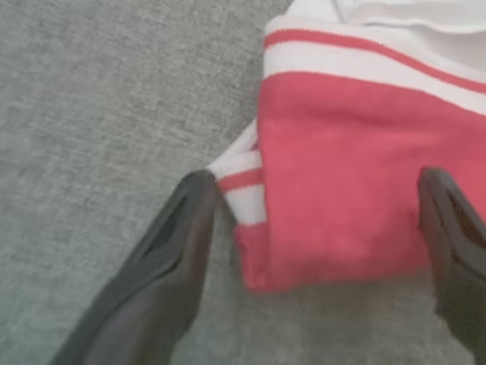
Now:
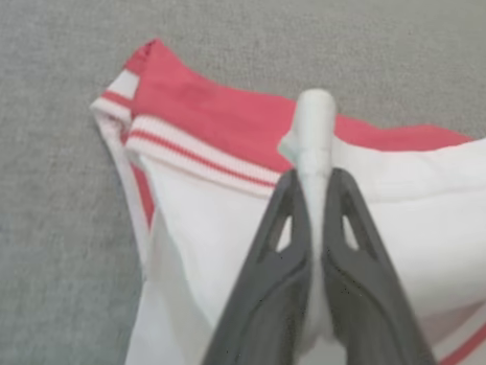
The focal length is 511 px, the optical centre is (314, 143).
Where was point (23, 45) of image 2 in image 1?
out of view
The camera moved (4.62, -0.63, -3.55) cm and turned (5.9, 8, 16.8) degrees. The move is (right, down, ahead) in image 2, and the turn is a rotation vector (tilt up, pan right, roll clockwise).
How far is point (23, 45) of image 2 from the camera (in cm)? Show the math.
Same point in image 1: out of view, so can't triangulate
Estimated depth: about 19.4 cm
